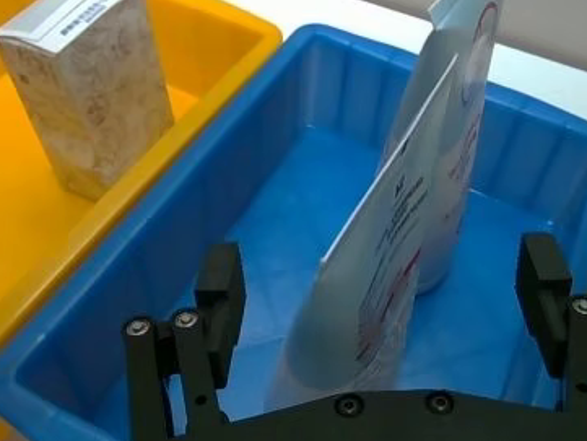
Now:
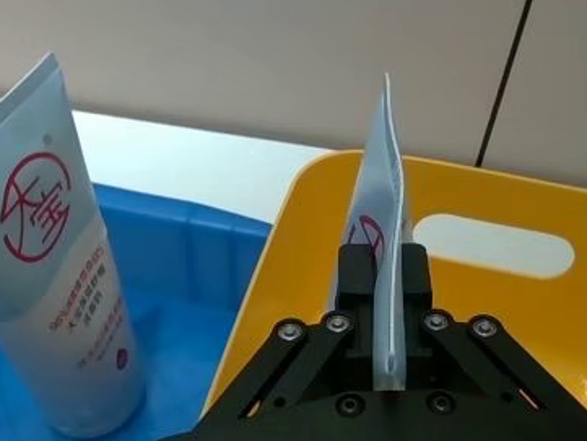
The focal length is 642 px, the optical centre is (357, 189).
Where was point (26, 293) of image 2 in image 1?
[449, 136]
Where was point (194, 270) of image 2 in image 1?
[504, 164]
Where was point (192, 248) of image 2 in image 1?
[514, 140]
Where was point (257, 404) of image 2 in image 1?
on the gripper
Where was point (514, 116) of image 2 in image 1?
out of view
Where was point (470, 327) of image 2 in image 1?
on the gripper
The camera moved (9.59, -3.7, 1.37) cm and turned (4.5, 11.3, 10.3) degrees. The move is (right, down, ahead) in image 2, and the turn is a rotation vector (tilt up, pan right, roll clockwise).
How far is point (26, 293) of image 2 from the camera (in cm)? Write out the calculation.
In image 1: (449, 136)
Lens distortion: small
With the camera's turn undone = (449, 136) rotated by (-4.5, -11.3, -10.3) degrees = (316, 183)
Shift in x = 316 − 26 = 290 px
Pixels from centre = 316 − 357 = -41 px
Depth = (focal length × move right − pixels from centre × move ahead) ÷ shift = (642 × 9.59 − (-41) × 1.37) ÷ 290 = (6156.78 − (-56.17)) ÷ 290 = 6212.95 ÷ 290 = 21.4 cm
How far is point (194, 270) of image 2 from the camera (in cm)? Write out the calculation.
In image 1: (504, 164)
Lens distortion: small
With the camera's turn undone = (504, 164) rotated by (-4.5, -11.3, -10.3) degrees = (373, 200)
Shift in x = 373 − 194 = 179 px
Pixels from centre = 373 − 357 = 16 px
Depth = (focal length × move right − pixels from centre × move ahead) ÷ shift = (642 × 9.59 − 16 × 1.37) ÷ 179 = (6156.78 − 21.92) ÷ 179 = 6134.86 ÷ 179 = 34.3 cm
